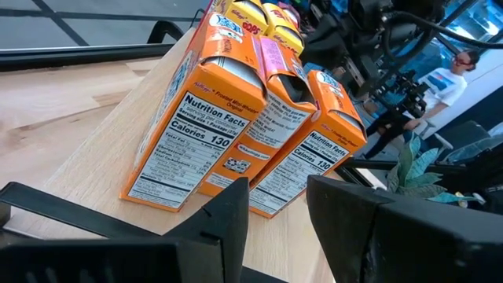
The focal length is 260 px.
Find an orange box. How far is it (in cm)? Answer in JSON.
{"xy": [328, 137], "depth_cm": 18.0}
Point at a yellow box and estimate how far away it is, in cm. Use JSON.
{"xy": [281, 31], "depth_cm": 21.7}
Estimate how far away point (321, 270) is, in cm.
46.5
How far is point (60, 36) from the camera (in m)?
1.55
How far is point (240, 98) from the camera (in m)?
0.12
